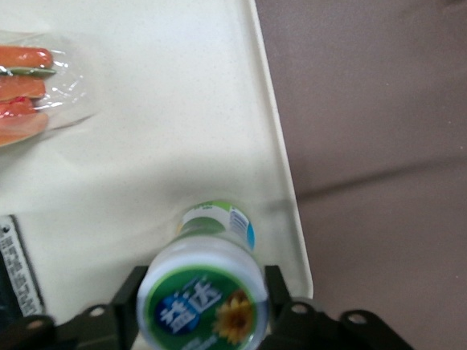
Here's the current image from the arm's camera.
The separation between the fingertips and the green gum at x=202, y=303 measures 1.3 in.
